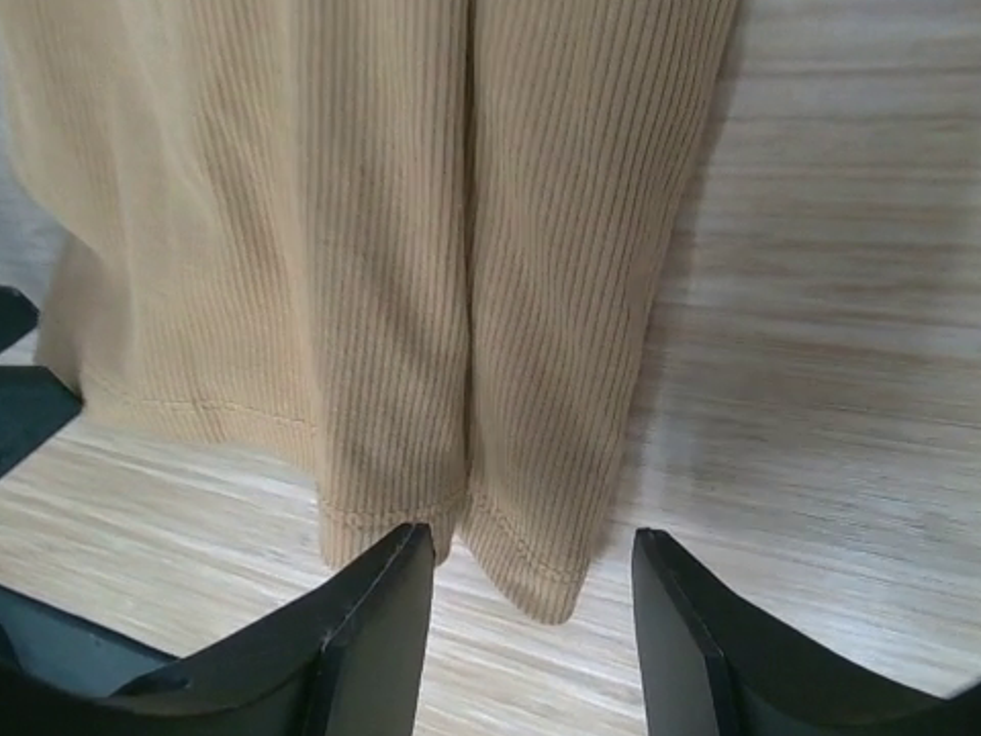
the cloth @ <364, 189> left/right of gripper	left
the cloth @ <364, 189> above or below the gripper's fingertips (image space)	above
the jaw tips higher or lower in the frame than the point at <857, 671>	higher
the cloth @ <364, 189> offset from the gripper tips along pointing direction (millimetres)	31
